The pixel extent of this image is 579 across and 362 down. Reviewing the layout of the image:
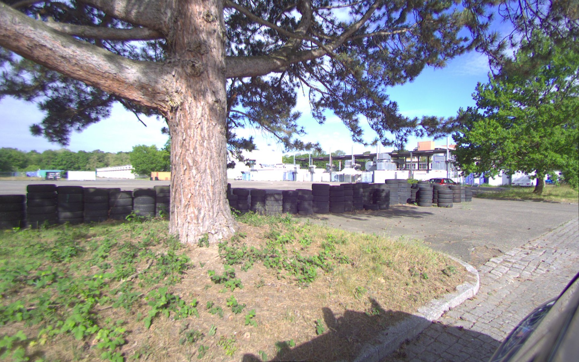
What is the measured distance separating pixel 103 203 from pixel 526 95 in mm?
25511

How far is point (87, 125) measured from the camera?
1045cm

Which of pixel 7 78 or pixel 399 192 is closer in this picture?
pixel 7 78

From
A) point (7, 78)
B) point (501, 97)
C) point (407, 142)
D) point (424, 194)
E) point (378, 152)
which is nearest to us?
point (7, 78)

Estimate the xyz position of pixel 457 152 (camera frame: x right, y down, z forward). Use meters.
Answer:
(13.09, -1.87, 22.79)

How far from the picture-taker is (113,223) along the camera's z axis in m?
7.81

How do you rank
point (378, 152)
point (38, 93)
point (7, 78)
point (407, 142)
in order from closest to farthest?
1. point (7, 78)
2. point (38, 93)
3. point (407, 142)
4. point (378, 152)

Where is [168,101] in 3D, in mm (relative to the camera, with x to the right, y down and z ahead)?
(-1746, -1091, 4444)

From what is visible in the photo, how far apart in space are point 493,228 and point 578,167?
49.4ft

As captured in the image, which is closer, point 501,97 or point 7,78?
point 7,78

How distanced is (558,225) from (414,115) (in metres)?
5.50

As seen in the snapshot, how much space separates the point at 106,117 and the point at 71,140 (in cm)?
113

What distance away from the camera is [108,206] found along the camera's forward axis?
9100 mm

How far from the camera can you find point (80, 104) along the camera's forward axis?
28.5 ft

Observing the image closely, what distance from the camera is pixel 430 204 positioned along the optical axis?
14.6 meters

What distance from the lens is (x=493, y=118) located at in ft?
67.2

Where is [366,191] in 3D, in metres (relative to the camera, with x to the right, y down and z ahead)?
(3.71, 0.60, 13.75)

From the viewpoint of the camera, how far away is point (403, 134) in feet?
31.4

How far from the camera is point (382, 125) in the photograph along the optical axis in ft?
27.4

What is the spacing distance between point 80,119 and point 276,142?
227 inches

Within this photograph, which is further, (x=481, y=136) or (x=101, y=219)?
(x=481, y=136)

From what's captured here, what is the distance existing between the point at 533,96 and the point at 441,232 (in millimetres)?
21601

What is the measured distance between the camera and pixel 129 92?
4409 mm
